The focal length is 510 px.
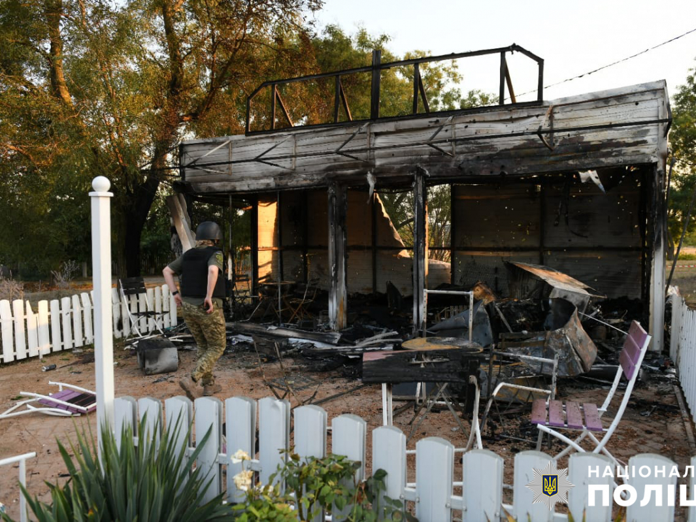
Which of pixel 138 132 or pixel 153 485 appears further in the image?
pixel 138 132

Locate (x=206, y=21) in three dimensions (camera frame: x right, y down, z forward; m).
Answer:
(-4.13, -6.99, 14.96)

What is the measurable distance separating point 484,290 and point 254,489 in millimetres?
7932

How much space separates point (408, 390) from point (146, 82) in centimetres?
940

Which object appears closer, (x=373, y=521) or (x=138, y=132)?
(x=373, y=521)

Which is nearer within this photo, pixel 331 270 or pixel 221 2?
pixel 331 270

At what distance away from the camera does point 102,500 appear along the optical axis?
254 centimetres

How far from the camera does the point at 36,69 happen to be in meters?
12.1

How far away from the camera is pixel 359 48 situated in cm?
2233

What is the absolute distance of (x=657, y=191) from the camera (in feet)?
27.7

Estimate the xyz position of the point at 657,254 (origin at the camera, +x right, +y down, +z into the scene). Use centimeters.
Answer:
(516, -11, 847)

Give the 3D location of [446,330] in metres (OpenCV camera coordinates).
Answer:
(1.68, 1.19, 8.71)

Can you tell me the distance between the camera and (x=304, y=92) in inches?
680

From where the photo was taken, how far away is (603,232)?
11.8m

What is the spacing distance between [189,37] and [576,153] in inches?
452

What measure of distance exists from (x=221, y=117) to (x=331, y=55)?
21.7 ft

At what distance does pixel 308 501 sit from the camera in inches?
100

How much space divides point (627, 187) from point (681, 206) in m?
19.0

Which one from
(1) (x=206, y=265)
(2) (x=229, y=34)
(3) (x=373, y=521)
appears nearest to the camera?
(3) (x=373, y=521)

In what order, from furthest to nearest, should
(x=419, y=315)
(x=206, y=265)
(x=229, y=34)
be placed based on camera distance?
1. (x=229, y=34)
2. (x=419, y=315)
3. (x=206, y=265)

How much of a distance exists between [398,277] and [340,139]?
5.06 metres

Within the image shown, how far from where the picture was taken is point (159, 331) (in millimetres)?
11188

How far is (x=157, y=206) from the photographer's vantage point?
66.5 ft
